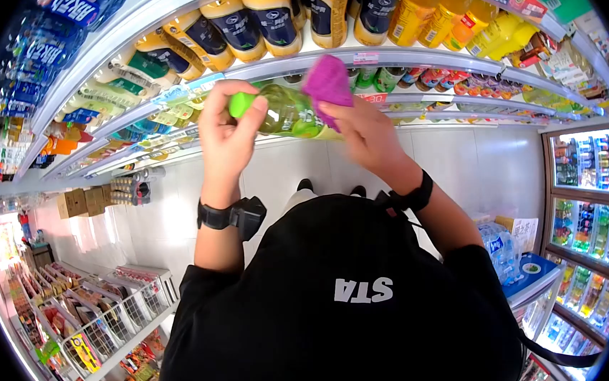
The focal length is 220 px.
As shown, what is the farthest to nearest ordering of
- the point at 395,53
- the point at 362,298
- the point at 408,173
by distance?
the point at 395,53 → the point at 408,173 → the point at 362,298

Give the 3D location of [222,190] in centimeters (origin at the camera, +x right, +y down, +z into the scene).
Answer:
(-10.3, 0.0, 26.5)

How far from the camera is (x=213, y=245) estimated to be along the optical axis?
0.326 metres

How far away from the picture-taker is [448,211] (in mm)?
312

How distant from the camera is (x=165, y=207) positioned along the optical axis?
153.2 cm

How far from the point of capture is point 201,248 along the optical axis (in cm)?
32.8

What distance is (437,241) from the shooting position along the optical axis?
34.3 cm

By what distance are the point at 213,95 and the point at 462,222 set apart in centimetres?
41.1

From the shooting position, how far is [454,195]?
1279 mm

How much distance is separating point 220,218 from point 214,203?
2.5 cm

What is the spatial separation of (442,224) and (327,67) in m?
0.308

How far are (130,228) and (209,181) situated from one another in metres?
1.991

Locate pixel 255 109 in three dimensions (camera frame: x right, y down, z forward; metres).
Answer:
(-0.049, -0.081, 0.207)

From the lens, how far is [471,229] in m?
0.302

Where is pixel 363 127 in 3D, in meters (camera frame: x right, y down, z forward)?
(0.074, -0.077, 0.258)

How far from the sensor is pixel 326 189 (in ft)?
4.522

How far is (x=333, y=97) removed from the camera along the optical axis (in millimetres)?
246

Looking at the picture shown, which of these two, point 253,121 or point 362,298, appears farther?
point 253,121

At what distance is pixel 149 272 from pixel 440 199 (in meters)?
1.933

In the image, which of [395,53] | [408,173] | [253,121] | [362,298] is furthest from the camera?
[395,53]

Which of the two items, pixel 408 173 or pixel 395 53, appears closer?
pixel 408 173

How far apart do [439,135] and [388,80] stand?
3.145 feet
